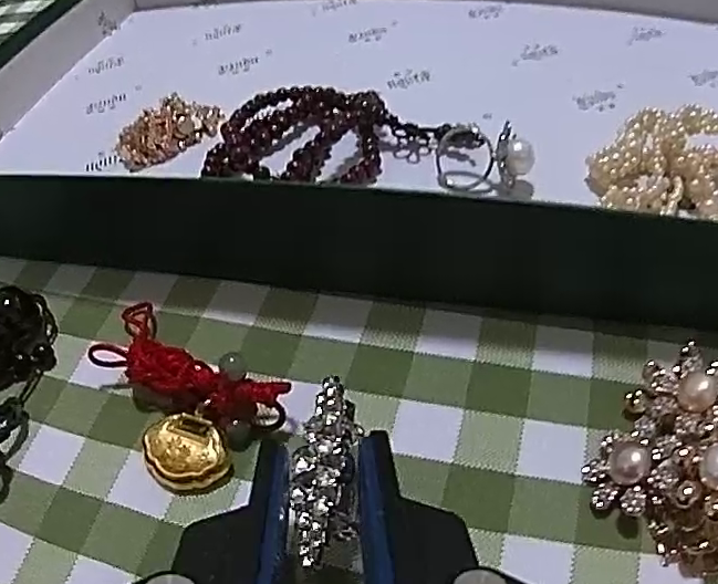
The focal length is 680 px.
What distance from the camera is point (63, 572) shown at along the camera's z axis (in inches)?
5.06

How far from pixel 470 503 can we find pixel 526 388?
0.107ft

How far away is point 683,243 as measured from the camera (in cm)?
14.1

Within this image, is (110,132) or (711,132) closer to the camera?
(711,132)

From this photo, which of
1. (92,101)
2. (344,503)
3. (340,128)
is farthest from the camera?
(92,101)

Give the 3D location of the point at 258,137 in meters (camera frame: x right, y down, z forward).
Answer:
(-0.034, -0.053, 0.226)

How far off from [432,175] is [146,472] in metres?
0.12

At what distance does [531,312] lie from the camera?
0.17m

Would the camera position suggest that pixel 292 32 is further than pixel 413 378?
Yes

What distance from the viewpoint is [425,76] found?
25.8 centimetres

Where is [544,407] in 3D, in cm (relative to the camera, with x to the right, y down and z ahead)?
(4.3, 2.6, 15.0)

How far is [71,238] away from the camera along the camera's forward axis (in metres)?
0.19

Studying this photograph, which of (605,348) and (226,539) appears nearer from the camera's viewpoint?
(226,539)

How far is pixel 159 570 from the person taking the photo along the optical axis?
12.9 cm

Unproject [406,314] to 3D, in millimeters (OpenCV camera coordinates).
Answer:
(12, 6, 174)

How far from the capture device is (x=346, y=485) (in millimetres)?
123

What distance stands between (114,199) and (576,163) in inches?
5.61

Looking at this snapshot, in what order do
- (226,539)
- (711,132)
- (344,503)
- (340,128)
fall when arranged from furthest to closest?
(340,128)
(711,132)
(344,503)
(226,539)

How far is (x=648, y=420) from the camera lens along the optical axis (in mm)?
134

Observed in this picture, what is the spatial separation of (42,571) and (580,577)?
11.4 cm

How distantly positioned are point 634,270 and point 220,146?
0.449ft

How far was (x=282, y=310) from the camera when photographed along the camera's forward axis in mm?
178

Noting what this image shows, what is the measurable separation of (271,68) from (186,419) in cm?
17.7
